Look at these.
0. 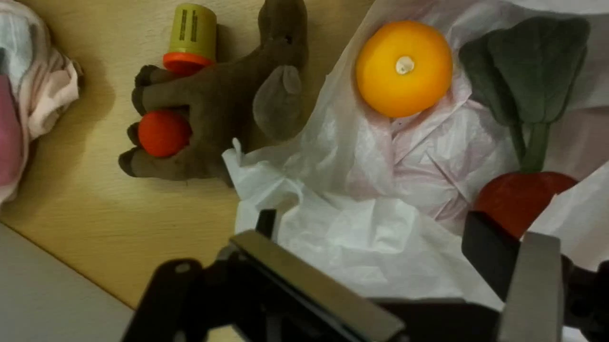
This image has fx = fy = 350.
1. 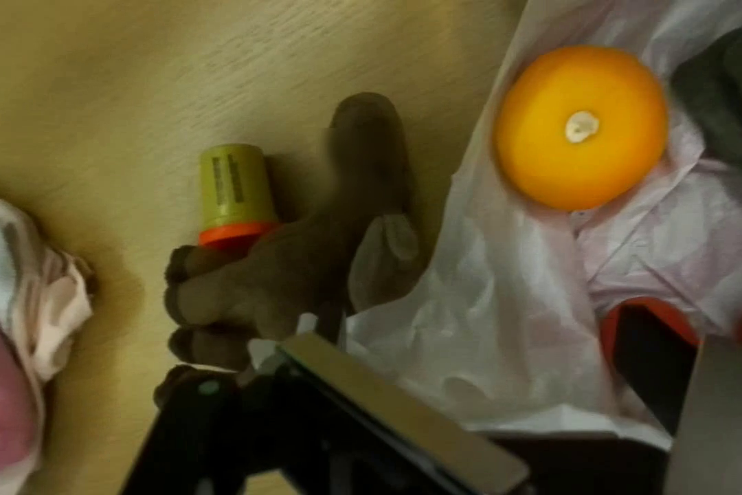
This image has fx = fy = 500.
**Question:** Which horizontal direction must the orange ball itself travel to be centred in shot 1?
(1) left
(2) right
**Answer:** (1) left

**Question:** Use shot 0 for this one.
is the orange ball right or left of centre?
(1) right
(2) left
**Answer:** (1) right

